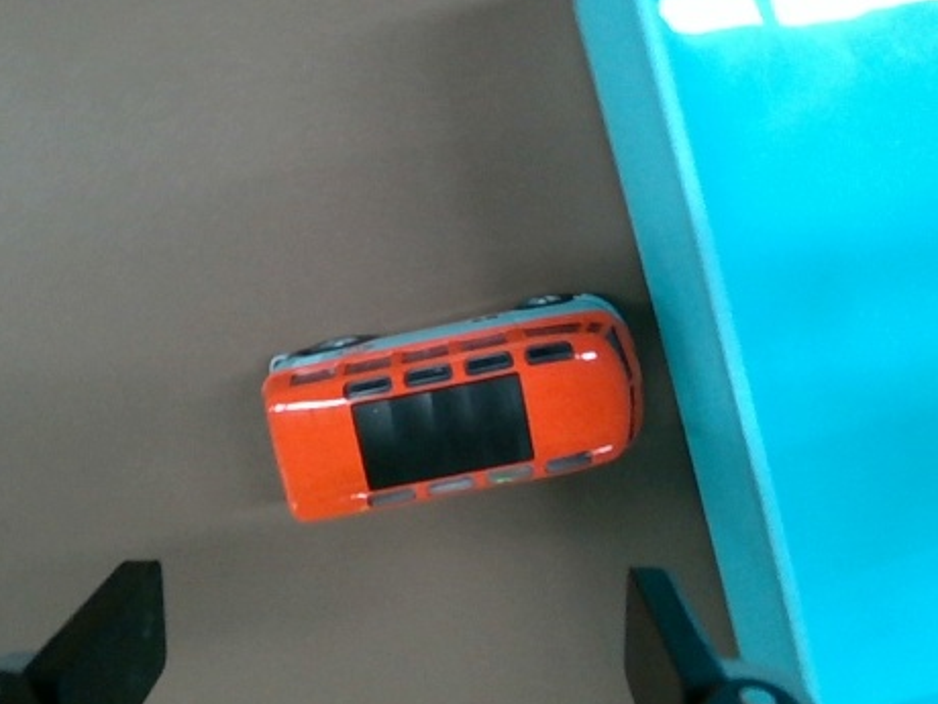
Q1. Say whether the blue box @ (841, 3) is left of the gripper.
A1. no

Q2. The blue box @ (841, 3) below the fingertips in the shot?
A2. no

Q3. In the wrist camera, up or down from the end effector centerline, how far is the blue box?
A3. up by 148 millimetres

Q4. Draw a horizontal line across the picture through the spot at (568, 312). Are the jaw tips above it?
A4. no

